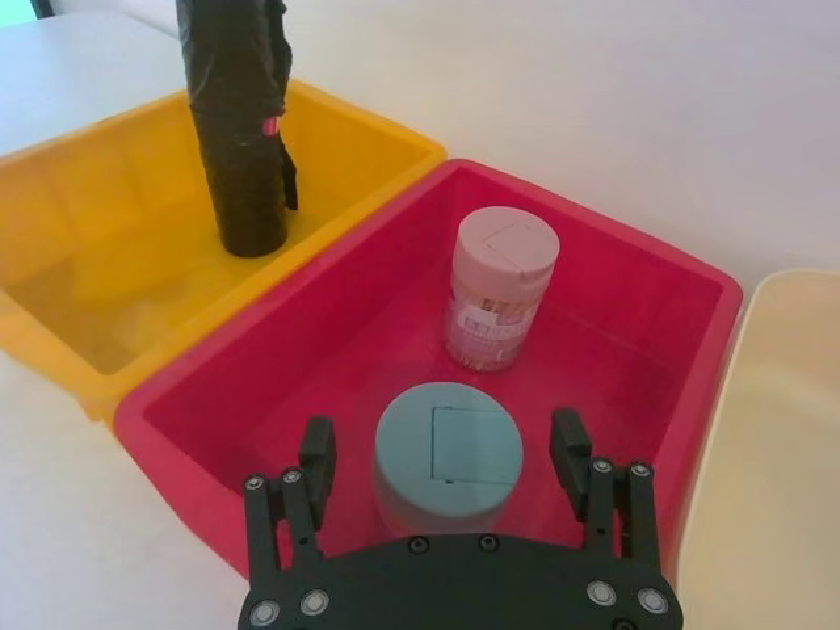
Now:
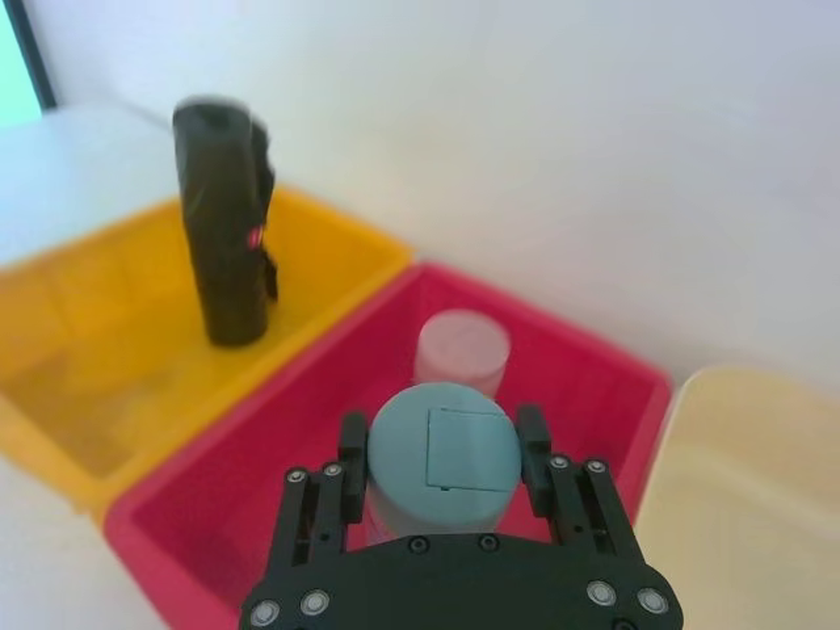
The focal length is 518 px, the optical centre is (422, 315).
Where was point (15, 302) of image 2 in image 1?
[12, 198]
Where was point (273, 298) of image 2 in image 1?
[293, 207]
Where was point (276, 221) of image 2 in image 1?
[293, 115]
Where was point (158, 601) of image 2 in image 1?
[173, 499]
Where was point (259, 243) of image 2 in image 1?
[276, 132]
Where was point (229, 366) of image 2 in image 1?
[246, 274]
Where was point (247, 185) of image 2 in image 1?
[260, 56]
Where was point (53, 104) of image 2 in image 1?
[50, 14]
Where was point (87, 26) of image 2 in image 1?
out of view
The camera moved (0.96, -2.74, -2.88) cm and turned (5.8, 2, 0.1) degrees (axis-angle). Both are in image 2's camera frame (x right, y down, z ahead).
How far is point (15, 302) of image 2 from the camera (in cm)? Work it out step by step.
Match in image 1: (12, 198)
Lens distortion: small
With the camera's turn undone = (12, 198) rotated by (-5.8, -2, -0.1) degrees = (-11, 250)
Shift in y = 250 - 302 = -52 px
Pixels from centre = 250 - 315 = -65 px
Depth = (focal length * move down - pixels from centre * move ahead) / shift = (518 * (-2.74) - (-65) * (-2.88)) / (-52) = (-1419.32 - 187.2) / (-52) = -1606.52 / (-52) = 30.9 cm
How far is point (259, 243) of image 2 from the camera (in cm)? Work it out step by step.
Match in image 1: (276, 132)
Lens distortion: small
With the camera's turn undone = (276, 132) rotated by (-5.8, -2, -0.1) degrees = (261, 188)
Shift in y = 188 - 243 = -55 px
Pixels from centre = 188 - 315 = -127 px
Depth = (focal length * move down - pixels from centre * move ahead) / shift = (518 * (-2.74) - (-127) * (-2.88)) / (-55) = (-1419.32 - 365.76) / (-55) = -1785.08 / (-55) = 32.5 cm
